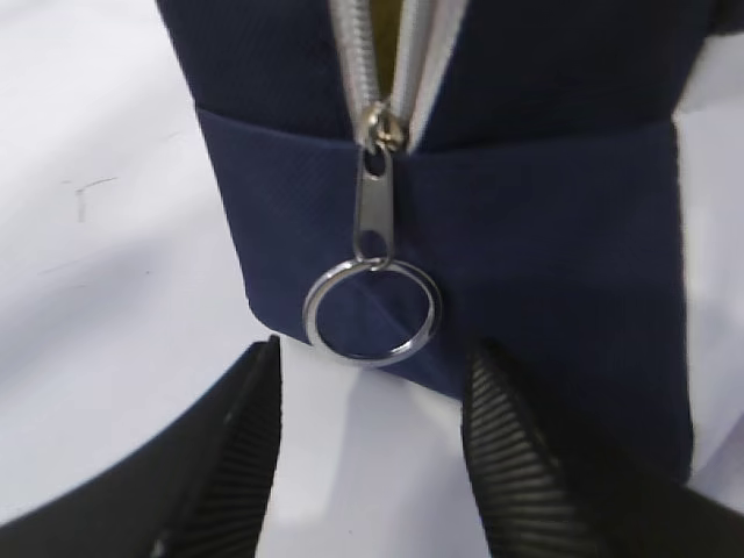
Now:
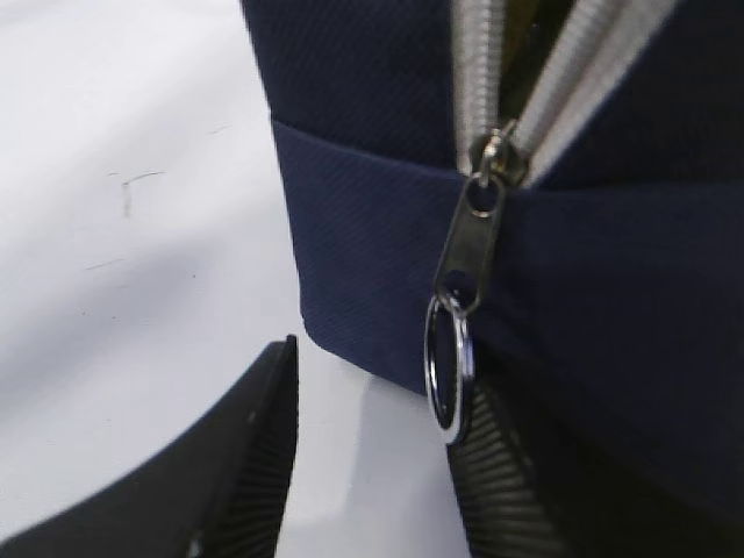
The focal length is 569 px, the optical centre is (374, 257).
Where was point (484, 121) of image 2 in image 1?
[367, 95]
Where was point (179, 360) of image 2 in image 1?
[135, 351]
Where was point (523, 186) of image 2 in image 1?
[407, 151]
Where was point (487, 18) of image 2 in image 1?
[354, 4]
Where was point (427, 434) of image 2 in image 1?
[368, 398]
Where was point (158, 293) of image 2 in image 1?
[113, 291]
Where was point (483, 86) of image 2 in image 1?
[361, 64]
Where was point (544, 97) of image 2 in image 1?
[405, 69]
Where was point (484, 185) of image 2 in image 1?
[372, 151]
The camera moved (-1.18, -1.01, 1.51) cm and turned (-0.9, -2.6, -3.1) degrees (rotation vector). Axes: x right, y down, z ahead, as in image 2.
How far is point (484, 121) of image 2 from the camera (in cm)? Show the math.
Match in image 1: (367, 95)
Lens distortion: small
With the camera's turn undone = (367, 95) rotated by (0.9, 2.6, 3.1) degrees = (402, 86)
Disparity in x = 402 - 484 = -82 px
Pixels from centre = 402 - 374 = 28 px
Depth = (focal length · move right - pixels from centre · move ahead) / disparity = (569 · (-1.18) - 28 · 1.51) / (-82) = (-671.42 - 42.28) / (-82) = -713.7 / (-82) = 8.7 cm
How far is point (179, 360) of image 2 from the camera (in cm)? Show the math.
Match in image 1: (135, 351)
Lens distortion: small
With the camera's turn undone = (135, 351) rotated by (0.9, 2.6, 3.1) degrees = (161, 328)
Disparity in y = 328 - 360 = -32 px
Pixels from centre = 328 - 257 = 71 px
Depth = (focal length · move down - pixels from centre · move ahead) / disparity = (569 · (-1.01) - 71 · 1.51) / (-32) = (-574.69 - 107.21) / (-32) = -681.9 / (-32) = 21.3 cm
